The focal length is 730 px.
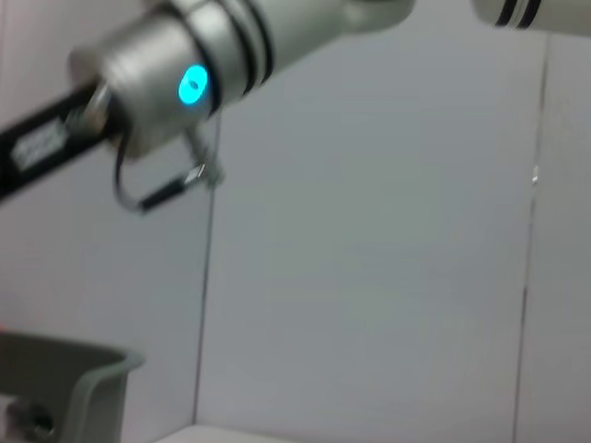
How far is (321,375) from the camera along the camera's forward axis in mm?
913

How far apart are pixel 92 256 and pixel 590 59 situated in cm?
58.8

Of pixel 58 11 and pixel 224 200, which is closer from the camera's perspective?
pixel 58 11

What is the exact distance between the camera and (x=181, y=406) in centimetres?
92.5

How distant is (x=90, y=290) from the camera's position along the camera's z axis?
728 millimetres

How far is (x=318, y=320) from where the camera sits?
0.92 meters

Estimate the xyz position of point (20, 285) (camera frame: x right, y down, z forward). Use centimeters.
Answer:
(-24.1, 5.6, 63.3)

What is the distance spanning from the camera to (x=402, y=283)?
0.89 meters

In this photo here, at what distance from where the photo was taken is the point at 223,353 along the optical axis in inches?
37.38

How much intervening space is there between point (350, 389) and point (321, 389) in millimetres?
36

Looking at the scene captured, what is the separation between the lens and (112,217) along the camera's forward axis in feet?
2.47

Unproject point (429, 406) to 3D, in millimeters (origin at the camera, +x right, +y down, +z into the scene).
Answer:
(158, 220, 876)

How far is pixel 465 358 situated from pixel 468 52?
36.2cm

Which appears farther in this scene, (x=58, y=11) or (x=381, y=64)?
(x=381, y=64)

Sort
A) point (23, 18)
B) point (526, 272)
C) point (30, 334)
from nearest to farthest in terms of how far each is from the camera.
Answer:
point (30, 334), point (23, 18), point (526, 272)

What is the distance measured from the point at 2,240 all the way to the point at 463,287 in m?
0.52

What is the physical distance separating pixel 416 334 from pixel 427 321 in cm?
2.1

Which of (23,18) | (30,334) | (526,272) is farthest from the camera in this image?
(526,272)

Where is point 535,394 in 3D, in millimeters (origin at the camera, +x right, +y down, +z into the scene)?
(270, 196, 846)

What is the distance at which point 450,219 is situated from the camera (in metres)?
0.88

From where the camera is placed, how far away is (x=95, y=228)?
72.7 centimetres

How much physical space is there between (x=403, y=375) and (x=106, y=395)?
0.60m

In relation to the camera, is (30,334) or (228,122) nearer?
(30,334)
